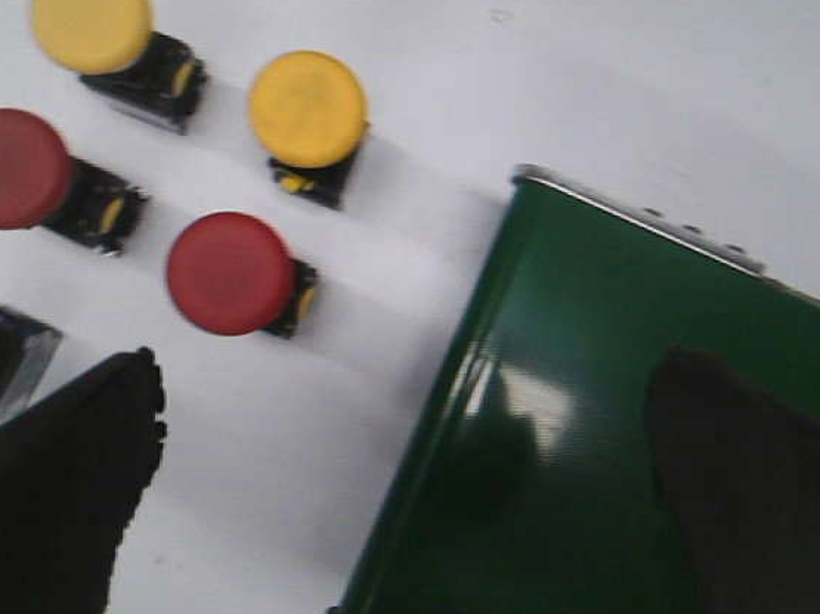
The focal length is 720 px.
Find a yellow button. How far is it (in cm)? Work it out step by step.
Location: (90, 14)
Edge pixels: (31, 16), (149, 16)
Apparent size = 149 - 31 = 118 px
Physical size ≈ 3.6 cm
Depth = focal length * physical size / apparent size = 720 * 3.6 / 118 = 22.0 cm
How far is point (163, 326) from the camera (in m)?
0.290
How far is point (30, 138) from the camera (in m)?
0.225
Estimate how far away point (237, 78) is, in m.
0.307
